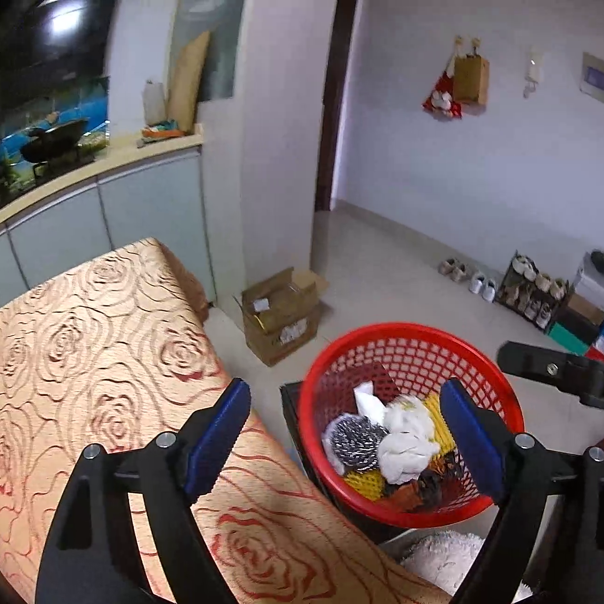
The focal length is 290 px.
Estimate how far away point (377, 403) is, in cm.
30.2
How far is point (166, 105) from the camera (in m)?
0.86
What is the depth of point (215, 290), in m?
1.18
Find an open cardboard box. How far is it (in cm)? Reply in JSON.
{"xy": [281, 314], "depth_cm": 96.7}
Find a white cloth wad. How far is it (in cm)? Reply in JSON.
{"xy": [406, 449], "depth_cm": 22.0}
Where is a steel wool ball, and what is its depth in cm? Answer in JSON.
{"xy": [357, 444], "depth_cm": 25.0}
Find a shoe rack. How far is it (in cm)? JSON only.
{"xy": [534, 288], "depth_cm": 135.6}
